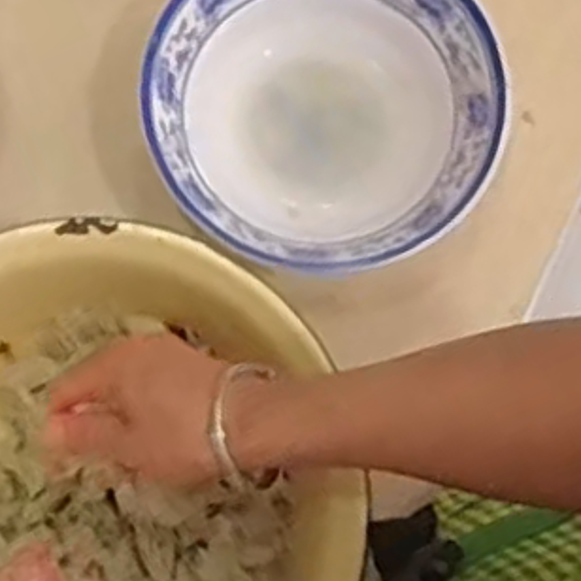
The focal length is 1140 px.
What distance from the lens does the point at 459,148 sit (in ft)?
2.11

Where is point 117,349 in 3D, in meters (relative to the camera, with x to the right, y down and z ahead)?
(-0.082, 0.028, 0.542)

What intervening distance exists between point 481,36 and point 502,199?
105mm

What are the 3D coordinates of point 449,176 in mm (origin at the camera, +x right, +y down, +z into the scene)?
(87, -63, 632)

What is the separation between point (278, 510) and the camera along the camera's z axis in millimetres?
634

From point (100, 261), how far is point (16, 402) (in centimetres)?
11.3

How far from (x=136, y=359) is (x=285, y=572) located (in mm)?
164

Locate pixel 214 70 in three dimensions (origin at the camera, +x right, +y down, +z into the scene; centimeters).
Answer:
(-4.4, -12.8, 65.7)

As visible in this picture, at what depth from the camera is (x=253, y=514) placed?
62.0 centimetres

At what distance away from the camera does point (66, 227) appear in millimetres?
579

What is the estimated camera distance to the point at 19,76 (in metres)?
0.70

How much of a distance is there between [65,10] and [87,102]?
0.212ft

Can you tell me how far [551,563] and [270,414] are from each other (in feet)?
0.46

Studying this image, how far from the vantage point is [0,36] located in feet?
2.29

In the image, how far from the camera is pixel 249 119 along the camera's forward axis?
0.67 metres

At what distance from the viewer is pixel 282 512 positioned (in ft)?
2.08

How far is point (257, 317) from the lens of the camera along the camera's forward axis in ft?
1.91

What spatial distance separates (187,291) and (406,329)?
17.2cm
